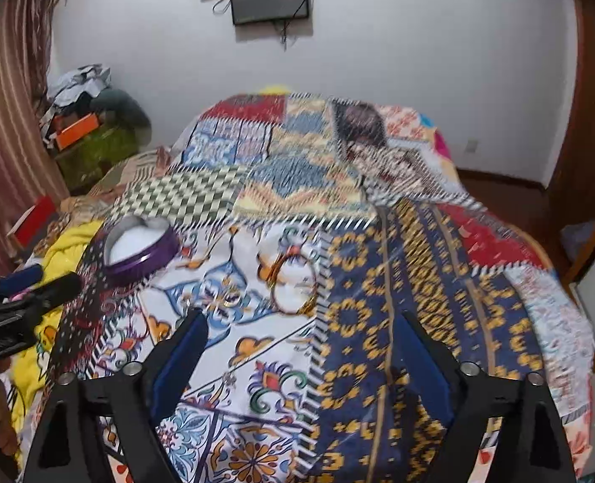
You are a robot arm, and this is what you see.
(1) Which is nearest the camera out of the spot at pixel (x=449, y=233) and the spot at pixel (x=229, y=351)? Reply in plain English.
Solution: The spot at pixel (x=229, y=351) is closer.
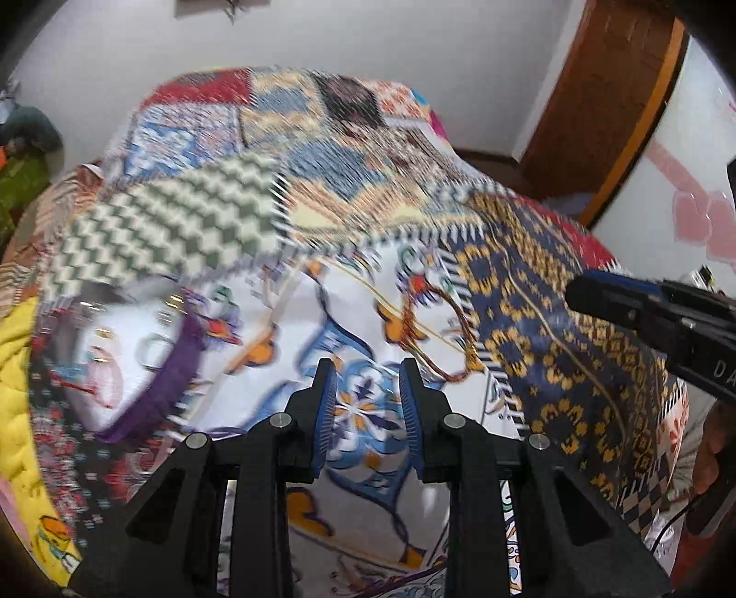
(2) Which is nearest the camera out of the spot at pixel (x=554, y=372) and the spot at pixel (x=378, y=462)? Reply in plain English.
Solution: The spot at pixel (x=378, y=462) is closer.
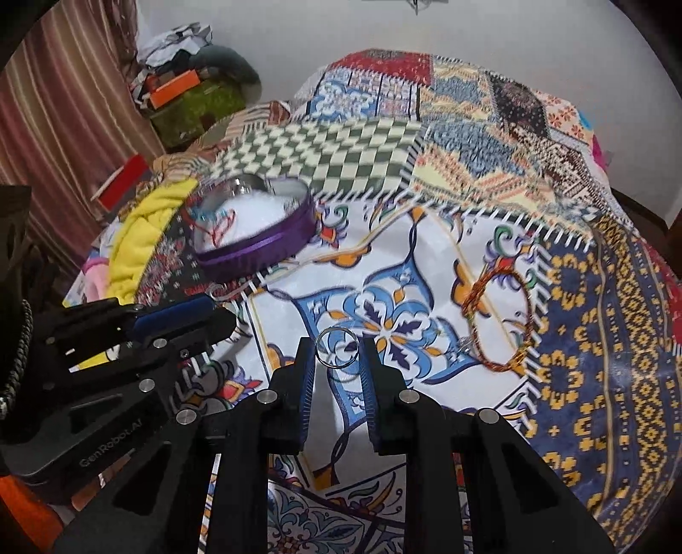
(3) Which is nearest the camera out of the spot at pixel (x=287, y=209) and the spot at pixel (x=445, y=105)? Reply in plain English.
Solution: The spot at pixel (x=287, y=209) is closer.
